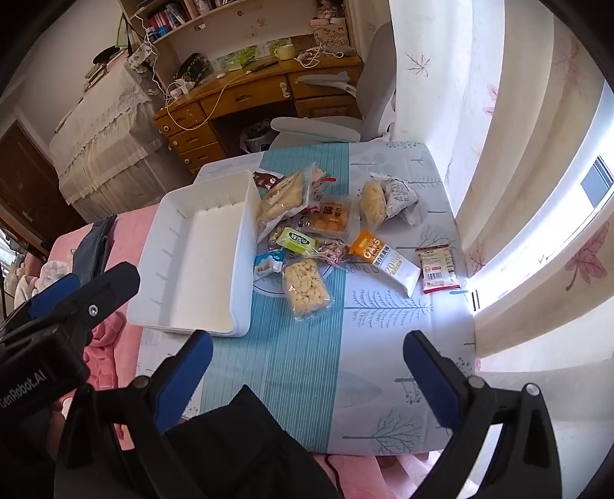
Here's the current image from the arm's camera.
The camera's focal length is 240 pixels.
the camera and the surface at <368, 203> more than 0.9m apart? no
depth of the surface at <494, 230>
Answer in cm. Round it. 25cm
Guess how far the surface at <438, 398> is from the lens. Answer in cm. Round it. 7cm
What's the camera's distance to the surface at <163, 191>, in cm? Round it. 142cm
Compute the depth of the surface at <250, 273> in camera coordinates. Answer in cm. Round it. 41cm
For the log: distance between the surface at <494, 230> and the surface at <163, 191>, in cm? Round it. 182cm
